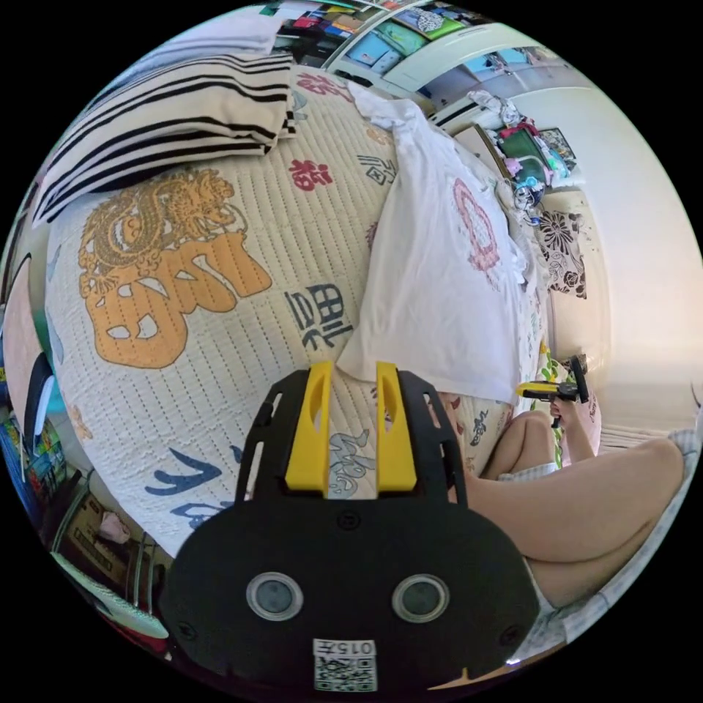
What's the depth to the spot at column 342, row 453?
Approximately 0.208 m.
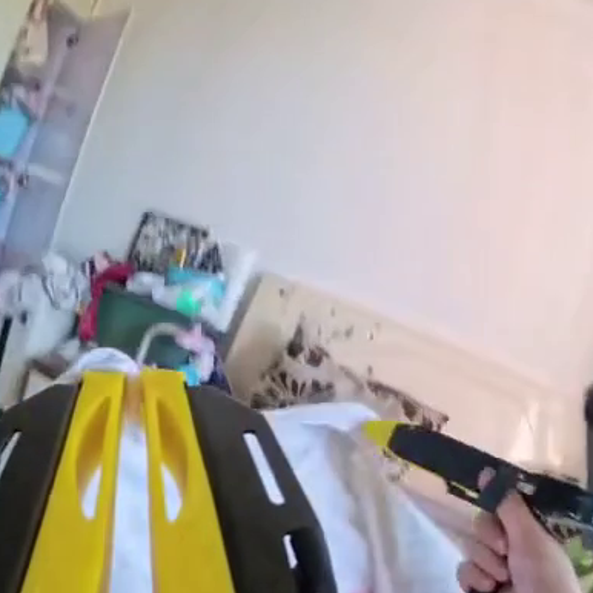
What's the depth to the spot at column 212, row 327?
Approximately 1.655 m.
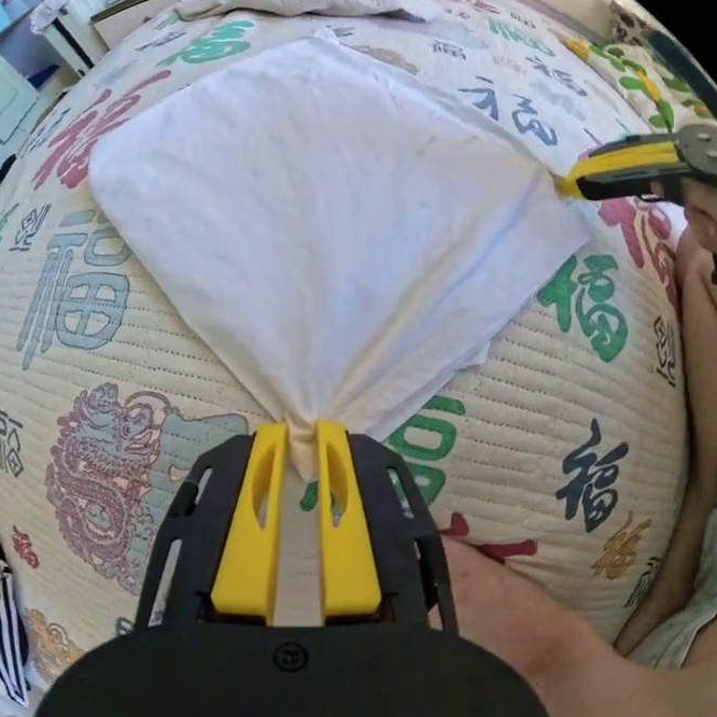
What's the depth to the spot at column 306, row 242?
Approximately 0.196 m.
